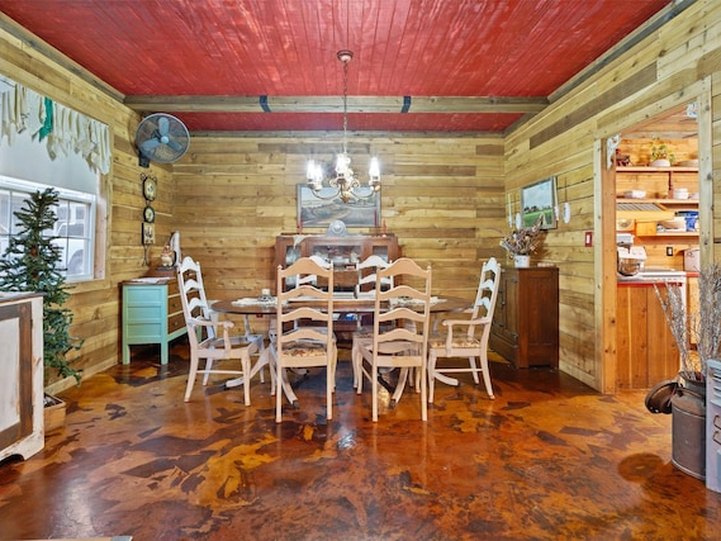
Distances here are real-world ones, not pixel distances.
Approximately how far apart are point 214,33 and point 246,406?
2.67m

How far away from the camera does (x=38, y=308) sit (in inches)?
89.3

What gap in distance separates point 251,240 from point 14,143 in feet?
8.87

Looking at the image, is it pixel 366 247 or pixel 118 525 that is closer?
pixel 118 525

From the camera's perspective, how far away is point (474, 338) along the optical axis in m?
3.28

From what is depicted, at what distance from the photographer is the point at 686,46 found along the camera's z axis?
8.53 feet

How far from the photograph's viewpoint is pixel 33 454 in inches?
87.9

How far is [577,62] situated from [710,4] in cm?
107

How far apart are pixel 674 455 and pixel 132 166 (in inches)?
194

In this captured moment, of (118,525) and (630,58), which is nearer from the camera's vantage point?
(118,525)

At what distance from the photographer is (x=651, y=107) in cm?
288

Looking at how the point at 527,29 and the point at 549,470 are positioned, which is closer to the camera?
the point at 549,470

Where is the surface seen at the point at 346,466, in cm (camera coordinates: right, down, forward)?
(-8, 102, 217)

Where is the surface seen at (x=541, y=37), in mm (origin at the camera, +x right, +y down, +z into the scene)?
(1297, -1674, 3029)

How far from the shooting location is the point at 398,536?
1.64 m

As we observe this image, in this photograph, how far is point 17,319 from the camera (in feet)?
6.98

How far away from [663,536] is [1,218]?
163 inches

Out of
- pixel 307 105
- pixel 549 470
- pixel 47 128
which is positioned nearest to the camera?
pixel 549 470

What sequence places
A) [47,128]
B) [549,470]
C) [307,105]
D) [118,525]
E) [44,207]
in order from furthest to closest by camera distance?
[307,105], [47,128], [44,207], [549,470], [118,525]

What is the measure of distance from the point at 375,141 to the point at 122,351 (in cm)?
376

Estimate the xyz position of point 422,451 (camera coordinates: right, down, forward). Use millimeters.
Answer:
(345, 1017, 2345)

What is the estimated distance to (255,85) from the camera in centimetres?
388

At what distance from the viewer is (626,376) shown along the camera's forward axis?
137 inches
